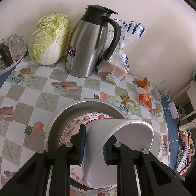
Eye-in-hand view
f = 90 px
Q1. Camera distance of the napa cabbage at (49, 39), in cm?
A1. approx. 21.9 cm

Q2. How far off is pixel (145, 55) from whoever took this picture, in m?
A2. approx. 0.413 m

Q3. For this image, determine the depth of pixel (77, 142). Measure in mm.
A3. approx. 81 mm

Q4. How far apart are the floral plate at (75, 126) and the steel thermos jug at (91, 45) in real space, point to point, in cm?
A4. approx. 24.5 cm

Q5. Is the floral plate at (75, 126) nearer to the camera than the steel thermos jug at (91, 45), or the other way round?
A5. the floral plate

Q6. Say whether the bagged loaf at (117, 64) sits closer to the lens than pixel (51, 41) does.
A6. no

